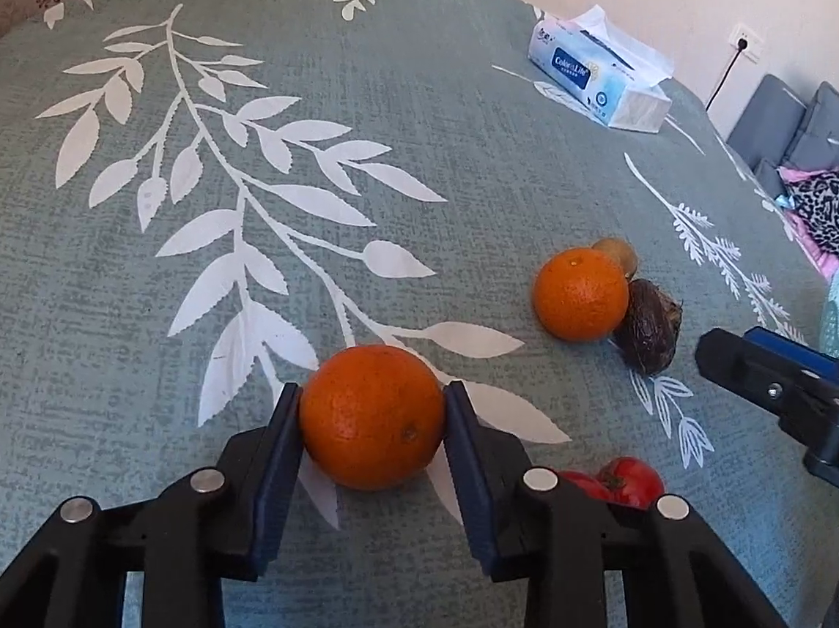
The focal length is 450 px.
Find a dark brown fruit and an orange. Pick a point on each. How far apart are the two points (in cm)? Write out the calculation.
Dark brown fruit: pixel (648, 333), depth ~ 15.7 cm
Orange: pixel (371, 405), depth ~ 10.0 cm
Difference in the image plane ~ 11.2 cm
Depth difference = 15.7 - 10.0 = 5.7 cm
Distance = sqrt(difference in the image plane**2 + depth difference**2) = sqrt(11.2**2 + 5.7**2) = 12.6 cm
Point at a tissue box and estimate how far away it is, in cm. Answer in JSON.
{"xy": [571, 55], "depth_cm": 33.7}
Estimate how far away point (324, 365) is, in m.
0.111
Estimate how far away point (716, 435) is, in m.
0.159
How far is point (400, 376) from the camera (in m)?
0.105
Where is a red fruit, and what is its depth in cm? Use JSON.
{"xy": [632, 481], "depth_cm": 11.8}
